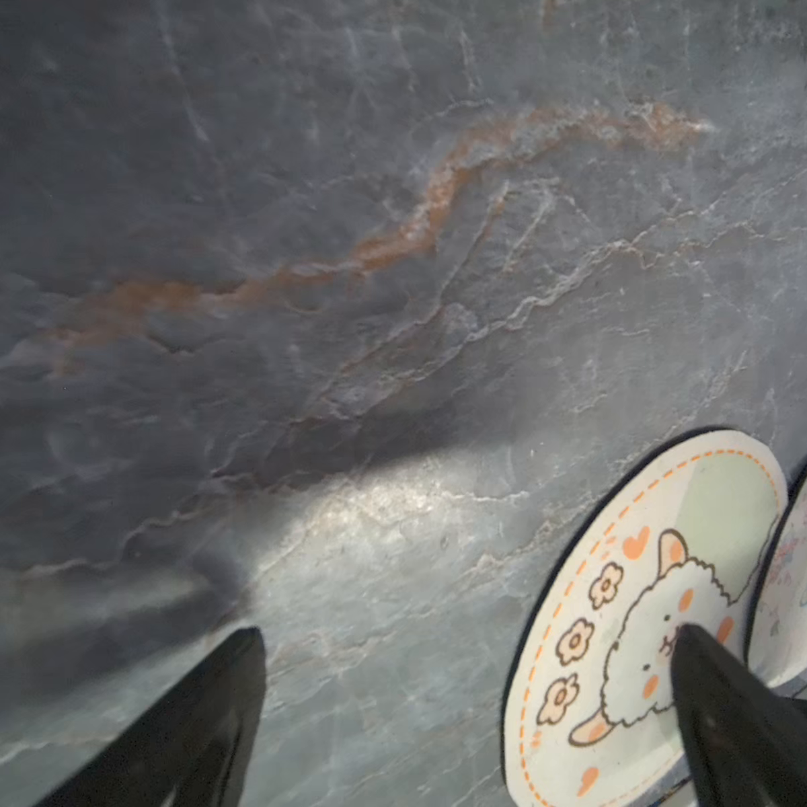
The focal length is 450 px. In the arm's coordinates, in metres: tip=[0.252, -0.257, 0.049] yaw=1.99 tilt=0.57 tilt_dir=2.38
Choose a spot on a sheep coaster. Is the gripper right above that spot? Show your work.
Sheep coaster: at (630, 559)
Where the gripper would land: (392, 569)
Offset right in the picture ≈ 0.095 m
Offset up in the picture ≈ -0.027 m (measured in the arm's xy plane; from this camera angle, the point appears above the landing spot)
Picture right, in the arm's axes = (cos(yaw), sin(yaw)) = (cos(1.99), sin(1.99)) = (-0.407, 0.913)
Picture up, in the arm's axes = (-sin(yaw), cos(yaw)) = (-0.913, -0.407)
Move = offset right × picture right + offset up × picture up = 0.095 × (-0.407, 0.913) + (-0.027) × (-0.913, -0.407) = (-0.014, 0.098) m
Target = tip + move = (0.252, -0.257) + (-0.014, 0.098) = (0.238, -0.159) m
Length of the move = √((-0.014)² + 0.098²) = 0.099 m
Lined up (within 0.02 m)? 0.099 ≥ 0.02, so no
